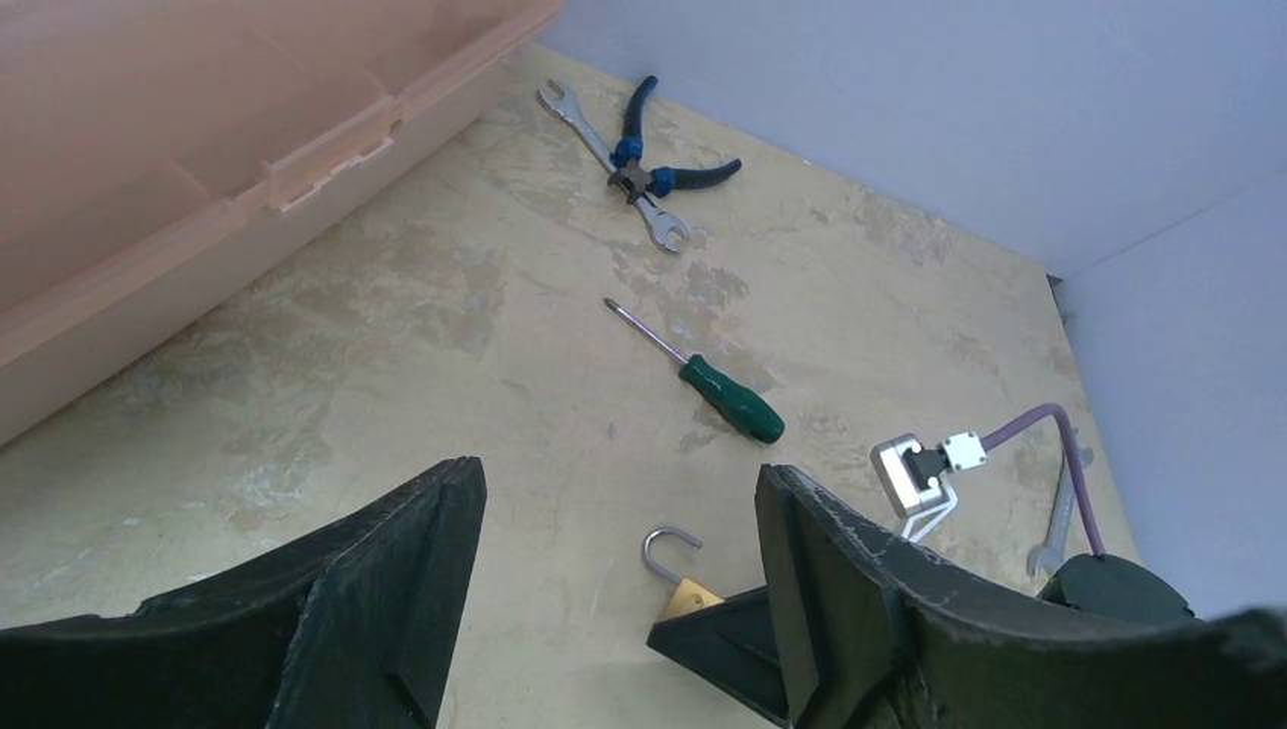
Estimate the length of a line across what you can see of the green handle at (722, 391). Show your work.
Physical span ≈ 8.7 cm
Endpoints: (687, 360), (777, 439)
Span in the image = √((777 − 687)² + (439 − 360)²) = 120 px
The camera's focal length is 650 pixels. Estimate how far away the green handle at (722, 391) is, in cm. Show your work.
Depth = focal length × physical span / span in the image = 650 × 8.7 / 120 = 47.1 cm
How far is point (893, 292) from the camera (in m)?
0.66
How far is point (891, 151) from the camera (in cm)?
66.9
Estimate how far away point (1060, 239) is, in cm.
80.8
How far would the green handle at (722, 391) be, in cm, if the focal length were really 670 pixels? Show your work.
Depth = focal length × physical span / span in the image = 670 × 8.7 / 120 = 48.6 cm
